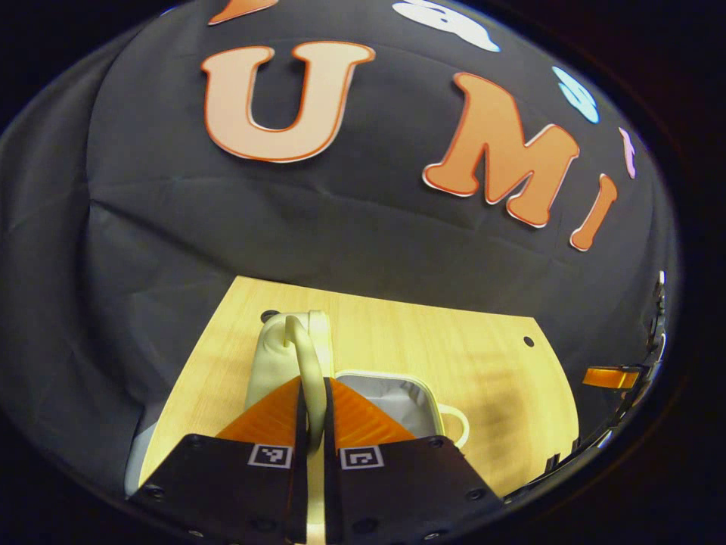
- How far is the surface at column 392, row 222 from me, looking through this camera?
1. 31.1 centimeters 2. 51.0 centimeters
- 2
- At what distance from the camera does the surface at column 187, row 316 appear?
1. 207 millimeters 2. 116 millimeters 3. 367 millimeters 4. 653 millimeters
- 4
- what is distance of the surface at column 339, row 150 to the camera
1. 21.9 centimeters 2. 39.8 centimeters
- 2
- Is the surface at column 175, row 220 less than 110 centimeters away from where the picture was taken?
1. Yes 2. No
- 1
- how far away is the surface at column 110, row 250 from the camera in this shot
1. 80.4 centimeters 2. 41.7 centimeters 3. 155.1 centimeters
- 2
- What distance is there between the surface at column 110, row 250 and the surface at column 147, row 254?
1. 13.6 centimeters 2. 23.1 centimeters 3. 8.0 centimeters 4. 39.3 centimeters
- 1
